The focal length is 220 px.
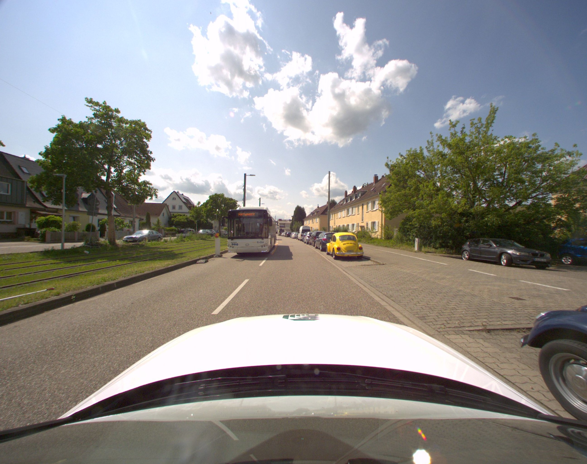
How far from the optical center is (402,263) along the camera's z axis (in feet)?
31.8

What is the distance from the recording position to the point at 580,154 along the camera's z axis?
495 inches

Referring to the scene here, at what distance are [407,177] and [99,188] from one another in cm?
2427

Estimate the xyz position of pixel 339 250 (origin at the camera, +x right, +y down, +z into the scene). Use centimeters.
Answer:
(221, 105, 1159)

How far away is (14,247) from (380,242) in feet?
99.1

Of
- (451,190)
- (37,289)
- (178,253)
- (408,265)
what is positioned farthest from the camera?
(451,190)

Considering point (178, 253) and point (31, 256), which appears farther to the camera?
point (178, 253)

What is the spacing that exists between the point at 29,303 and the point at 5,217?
3005cm

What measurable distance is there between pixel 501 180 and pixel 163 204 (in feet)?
195

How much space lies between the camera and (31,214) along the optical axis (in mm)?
24249

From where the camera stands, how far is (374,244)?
23.1 meters

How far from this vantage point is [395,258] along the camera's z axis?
1143cm

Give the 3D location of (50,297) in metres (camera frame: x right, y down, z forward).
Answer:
(-5.36, 1.43, 4.76)

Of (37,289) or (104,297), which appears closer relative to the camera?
(104,297)

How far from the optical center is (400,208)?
19384 mm

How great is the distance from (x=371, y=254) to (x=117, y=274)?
12255mm

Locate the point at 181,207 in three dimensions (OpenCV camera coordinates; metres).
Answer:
(-34.71, -6.85, 65.87)

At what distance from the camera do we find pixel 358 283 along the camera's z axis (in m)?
6.52

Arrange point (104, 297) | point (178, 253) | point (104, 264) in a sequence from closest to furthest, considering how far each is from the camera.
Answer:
point (104, 297)
point (104, 264)
point (178, 253)

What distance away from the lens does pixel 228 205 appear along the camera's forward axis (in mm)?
52032

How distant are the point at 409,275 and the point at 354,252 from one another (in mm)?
4292

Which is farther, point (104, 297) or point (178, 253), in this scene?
point (178, 253)

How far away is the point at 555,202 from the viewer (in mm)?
14107
